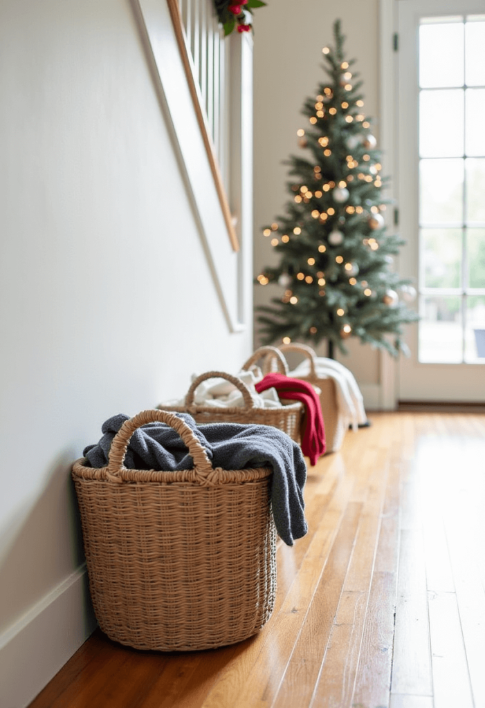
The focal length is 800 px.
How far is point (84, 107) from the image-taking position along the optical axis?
1953 mm

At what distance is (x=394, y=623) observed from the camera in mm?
1926

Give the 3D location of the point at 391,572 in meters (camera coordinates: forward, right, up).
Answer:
(2.29, 0.43, -0.63)

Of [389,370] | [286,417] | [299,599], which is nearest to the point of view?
[299,599]

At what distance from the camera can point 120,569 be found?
69.5 inches

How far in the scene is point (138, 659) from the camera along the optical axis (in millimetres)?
1772

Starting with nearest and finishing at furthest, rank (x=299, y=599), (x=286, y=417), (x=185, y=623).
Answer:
(x=185, y=623), (x=299, y=599), (x=286, y=417)

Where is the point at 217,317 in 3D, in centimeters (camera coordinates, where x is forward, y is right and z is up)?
(352, -11, 16)

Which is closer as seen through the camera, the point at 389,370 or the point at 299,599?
the point at 299,599

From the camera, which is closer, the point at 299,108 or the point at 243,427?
the point at 243,427

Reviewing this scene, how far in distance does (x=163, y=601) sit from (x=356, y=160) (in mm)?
3423

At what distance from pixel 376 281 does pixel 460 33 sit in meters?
1.81

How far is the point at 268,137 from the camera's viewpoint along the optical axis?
530 centimetres

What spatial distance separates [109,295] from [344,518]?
4.14 feet

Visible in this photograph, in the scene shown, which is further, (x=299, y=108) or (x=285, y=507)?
(x=299, y=108)

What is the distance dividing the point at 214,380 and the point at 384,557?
893 mm

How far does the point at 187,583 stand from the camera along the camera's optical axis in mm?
1745

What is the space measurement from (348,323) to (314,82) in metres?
1.75

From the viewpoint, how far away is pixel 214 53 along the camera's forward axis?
3439mm

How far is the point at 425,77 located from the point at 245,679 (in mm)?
4477

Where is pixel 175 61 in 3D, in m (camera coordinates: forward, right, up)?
(2.71, -0.23, 0.99)

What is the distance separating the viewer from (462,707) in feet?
4.97

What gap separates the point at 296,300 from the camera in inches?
184
